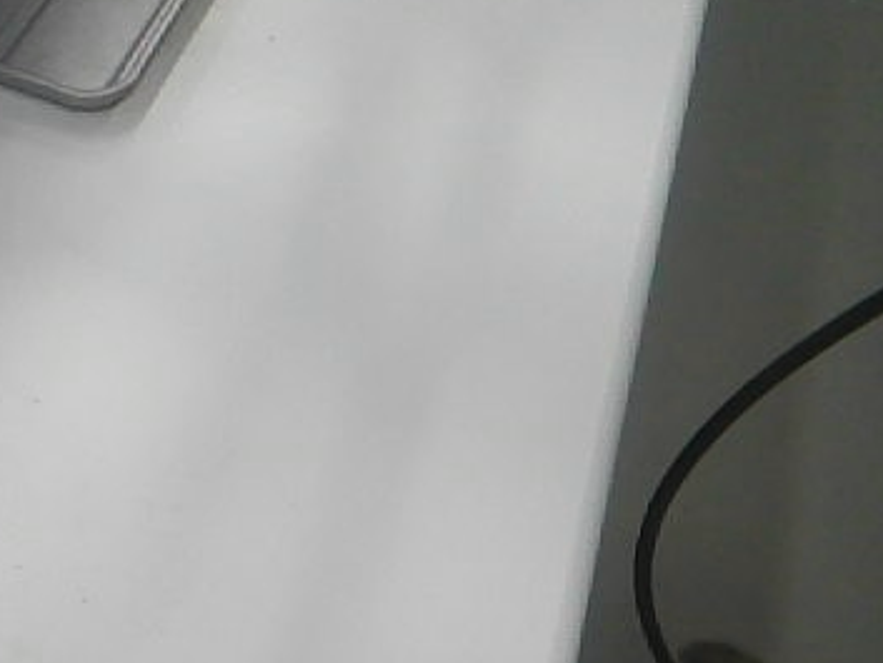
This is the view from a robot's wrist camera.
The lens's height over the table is 0.287 m.
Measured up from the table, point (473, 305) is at 0.000 m.
